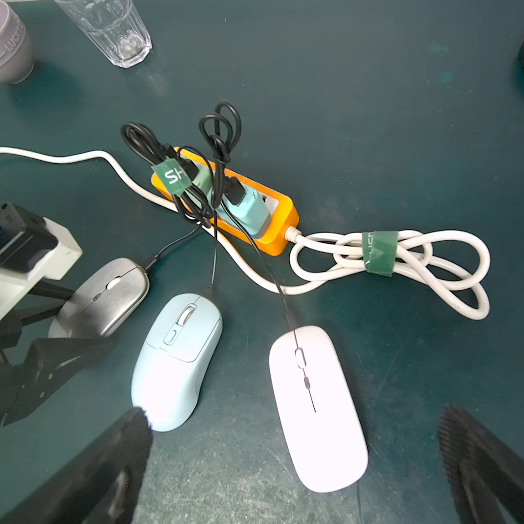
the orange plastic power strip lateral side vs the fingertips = Left
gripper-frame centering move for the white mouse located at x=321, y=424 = Right: 0.023 meters; down: 0.123 meters
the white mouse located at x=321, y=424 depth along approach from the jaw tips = 0.089 meters
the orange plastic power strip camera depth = 0.277 meters
